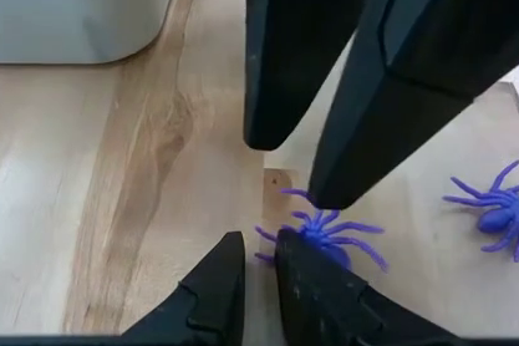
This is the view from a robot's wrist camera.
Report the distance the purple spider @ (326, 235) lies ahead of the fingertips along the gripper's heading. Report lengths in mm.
5 mm from the fingertips.
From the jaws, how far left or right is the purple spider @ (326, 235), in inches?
My estimate is 0.7 in to the right.
